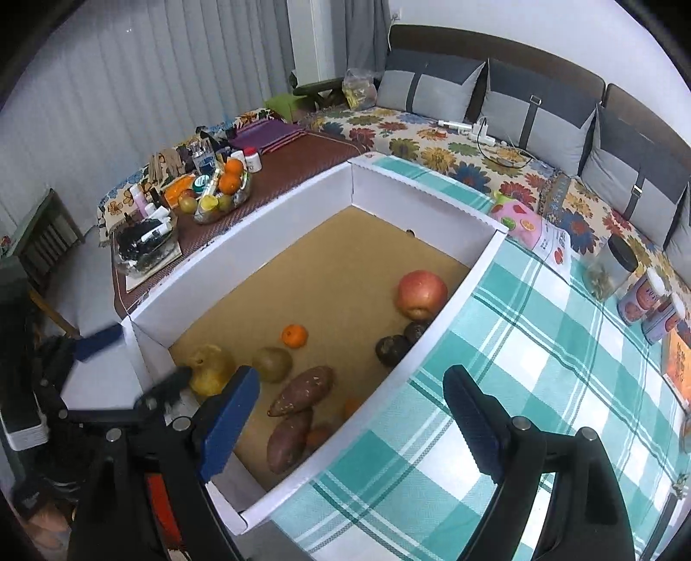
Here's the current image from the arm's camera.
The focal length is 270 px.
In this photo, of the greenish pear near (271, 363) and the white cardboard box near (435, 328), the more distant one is the greenish pear.
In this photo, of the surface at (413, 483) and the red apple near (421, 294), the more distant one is the red apple near (421, 294).
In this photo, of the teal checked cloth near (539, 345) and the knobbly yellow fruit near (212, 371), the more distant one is the teal checked cloth.
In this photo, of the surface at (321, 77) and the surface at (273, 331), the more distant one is the surface at (321, 77).
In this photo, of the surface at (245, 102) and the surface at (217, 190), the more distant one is the surface at (245, 102).
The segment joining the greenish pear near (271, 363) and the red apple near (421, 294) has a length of 0.202 m.
